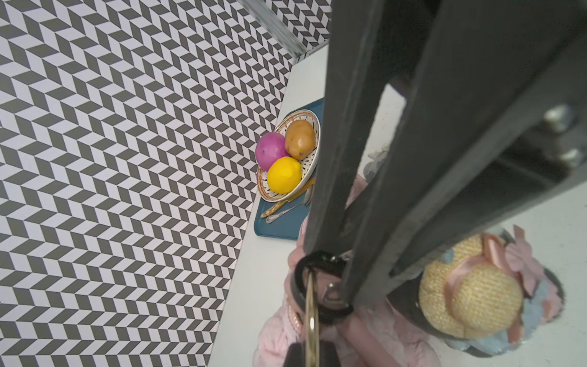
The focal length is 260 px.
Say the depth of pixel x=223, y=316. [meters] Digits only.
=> 0.563
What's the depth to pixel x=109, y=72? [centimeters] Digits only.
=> 48.0
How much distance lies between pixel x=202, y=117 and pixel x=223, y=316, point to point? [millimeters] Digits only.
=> 430
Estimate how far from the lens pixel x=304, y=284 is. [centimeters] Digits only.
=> 9.3
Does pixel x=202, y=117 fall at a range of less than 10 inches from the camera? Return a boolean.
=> false
